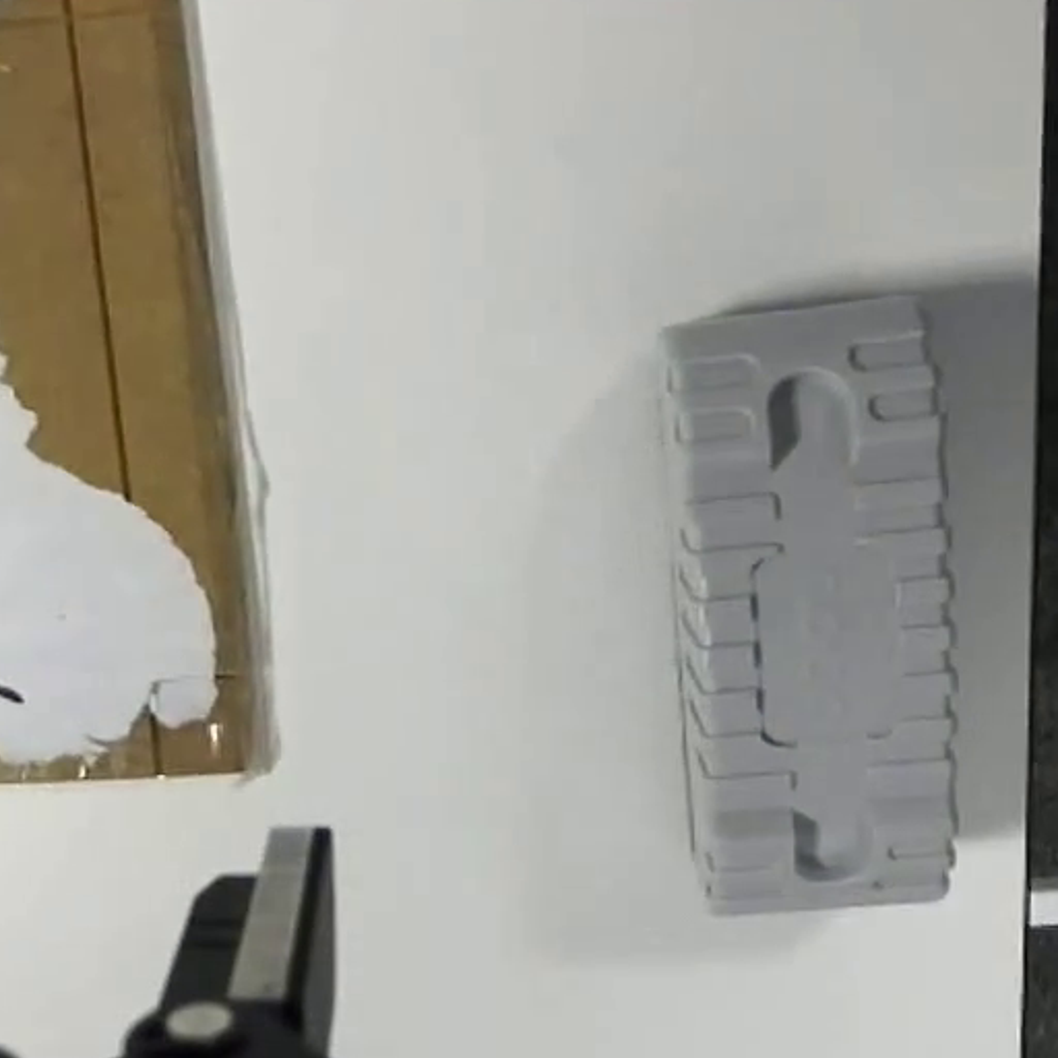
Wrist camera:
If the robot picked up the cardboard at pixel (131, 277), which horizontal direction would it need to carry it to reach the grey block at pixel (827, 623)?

Right

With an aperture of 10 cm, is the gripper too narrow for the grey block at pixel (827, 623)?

Nope

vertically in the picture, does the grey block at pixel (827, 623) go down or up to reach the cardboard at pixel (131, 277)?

Up

